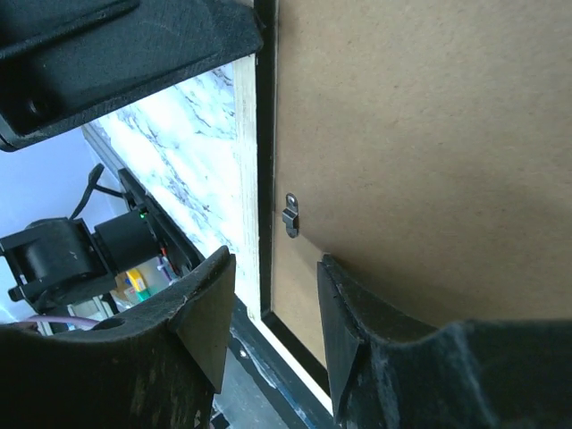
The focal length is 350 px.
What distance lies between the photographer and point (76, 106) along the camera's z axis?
0.11 m

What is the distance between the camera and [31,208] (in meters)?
0.60

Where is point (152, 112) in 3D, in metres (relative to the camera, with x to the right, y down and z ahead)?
(-0.111, -0.085, 0.282)

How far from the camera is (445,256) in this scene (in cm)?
11.1

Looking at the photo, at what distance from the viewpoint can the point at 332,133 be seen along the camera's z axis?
0.423 feet

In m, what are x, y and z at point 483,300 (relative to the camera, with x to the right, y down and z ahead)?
(0.060, 0.026, 0.107)

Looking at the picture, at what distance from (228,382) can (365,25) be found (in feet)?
1.65

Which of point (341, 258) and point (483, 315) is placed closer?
point (483, 315)

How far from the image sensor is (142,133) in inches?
12.93

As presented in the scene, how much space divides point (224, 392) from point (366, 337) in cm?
57.0

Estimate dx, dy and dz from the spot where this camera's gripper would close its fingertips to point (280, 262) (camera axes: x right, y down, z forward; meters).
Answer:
(0.001, 0.008, 0.062)

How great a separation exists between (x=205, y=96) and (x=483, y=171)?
158mm

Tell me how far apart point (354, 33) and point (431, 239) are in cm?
6.8

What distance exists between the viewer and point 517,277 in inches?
3.75

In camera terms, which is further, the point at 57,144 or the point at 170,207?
the point at 57,144

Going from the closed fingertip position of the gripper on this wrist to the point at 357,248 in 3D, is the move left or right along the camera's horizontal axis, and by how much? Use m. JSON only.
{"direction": "right", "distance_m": 0.034}

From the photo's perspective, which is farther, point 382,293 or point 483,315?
point 382,293

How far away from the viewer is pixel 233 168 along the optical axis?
0.21 m

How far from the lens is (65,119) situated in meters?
0.10

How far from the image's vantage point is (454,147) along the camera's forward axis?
96 mm

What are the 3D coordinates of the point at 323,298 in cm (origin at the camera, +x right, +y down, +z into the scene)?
(1.2, 3.0, 12.7)

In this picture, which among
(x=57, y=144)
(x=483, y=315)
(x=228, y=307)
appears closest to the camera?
(x=483, y=315)

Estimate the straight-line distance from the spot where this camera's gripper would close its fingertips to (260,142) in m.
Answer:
0.06

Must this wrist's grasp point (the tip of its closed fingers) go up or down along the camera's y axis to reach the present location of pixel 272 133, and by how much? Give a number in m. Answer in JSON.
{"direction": "up", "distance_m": 0.058}

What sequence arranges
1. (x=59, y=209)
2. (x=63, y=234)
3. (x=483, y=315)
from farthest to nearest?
(x=59, y=209)
(x=63, y=234)
(x=483, y=315)

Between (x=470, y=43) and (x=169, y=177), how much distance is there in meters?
0.28

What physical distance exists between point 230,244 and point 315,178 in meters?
0.14
